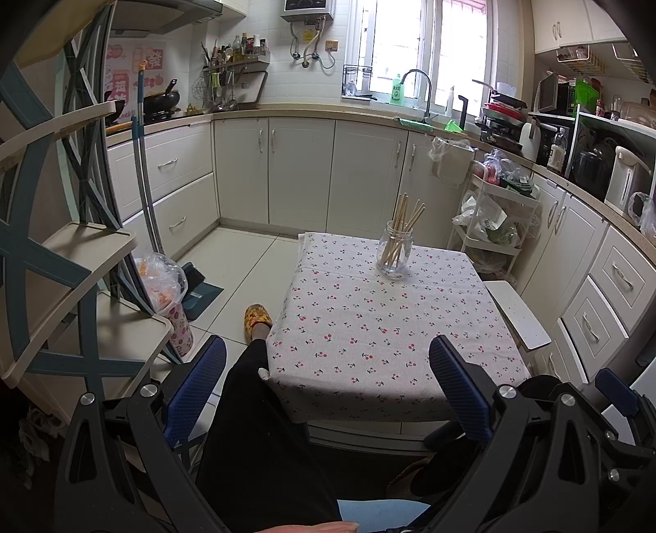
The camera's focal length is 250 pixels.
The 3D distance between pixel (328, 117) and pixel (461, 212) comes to 823 mm.
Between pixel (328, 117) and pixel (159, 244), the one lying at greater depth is pixel (328, 117).
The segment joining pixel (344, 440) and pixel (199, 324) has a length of 741 mm.
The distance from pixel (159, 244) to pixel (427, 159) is 1270 mm.
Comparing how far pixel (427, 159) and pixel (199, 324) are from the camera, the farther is pixel (427, 159).
